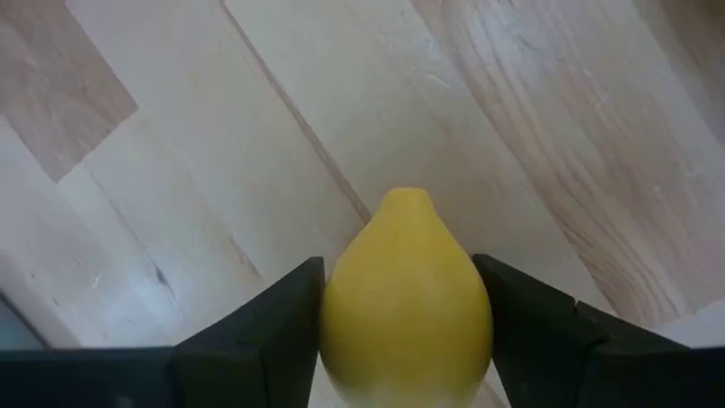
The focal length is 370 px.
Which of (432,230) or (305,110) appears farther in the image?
(305,110)

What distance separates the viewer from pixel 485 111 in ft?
0.334

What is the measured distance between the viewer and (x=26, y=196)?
13.4 cm

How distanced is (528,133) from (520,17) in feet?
0.099

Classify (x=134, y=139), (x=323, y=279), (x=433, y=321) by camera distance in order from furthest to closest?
(x=134, y=139)
(x=323, y=279)
(x=433, y=321)

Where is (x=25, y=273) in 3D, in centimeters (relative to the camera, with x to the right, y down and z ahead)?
(-13.0, 2.6, 14.1)

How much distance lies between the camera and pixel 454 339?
0.077 meters

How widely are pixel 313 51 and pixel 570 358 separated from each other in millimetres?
97

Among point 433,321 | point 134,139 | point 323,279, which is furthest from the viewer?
point 134,139

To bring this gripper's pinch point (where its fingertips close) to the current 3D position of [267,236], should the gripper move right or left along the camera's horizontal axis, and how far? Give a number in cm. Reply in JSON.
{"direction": "left", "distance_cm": 4.2}

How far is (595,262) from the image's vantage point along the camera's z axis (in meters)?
0.104

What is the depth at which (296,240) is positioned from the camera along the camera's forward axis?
0.390 feet

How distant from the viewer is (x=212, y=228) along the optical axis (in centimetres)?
12.3

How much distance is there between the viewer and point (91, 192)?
0.129 m

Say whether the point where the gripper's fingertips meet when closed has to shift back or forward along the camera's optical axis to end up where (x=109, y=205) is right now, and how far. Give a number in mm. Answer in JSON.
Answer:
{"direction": "forward", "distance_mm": 19}

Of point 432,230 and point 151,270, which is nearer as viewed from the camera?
point 432,230

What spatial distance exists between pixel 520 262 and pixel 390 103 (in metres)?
0.060

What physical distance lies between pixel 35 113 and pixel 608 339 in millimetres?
176

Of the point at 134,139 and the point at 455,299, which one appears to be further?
the point at 134,139

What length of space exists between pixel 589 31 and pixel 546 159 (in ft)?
0.110

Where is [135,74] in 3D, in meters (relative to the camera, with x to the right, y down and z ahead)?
(-0.073, -0.042, 0.117)

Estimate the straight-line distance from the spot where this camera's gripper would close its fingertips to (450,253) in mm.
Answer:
28

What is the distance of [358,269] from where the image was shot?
85 millimetres

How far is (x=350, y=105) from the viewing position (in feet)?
0.353

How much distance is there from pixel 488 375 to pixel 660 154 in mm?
80

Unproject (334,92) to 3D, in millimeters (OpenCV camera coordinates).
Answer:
(-9, -33, 108)

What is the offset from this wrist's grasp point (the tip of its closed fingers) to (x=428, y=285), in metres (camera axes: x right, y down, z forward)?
(0.003, -0.002, -0.031)
